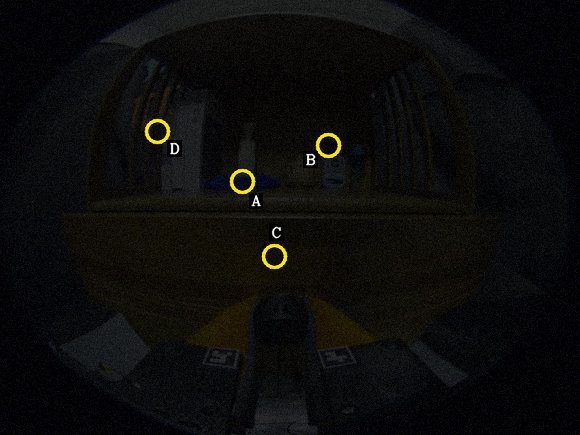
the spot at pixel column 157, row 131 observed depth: 303 mm
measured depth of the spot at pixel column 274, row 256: 140 mm
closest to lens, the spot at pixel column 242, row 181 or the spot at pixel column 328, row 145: the spot at pixel column 242, row 181
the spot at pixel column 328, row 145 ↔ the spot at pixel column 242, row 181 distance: 265 mm
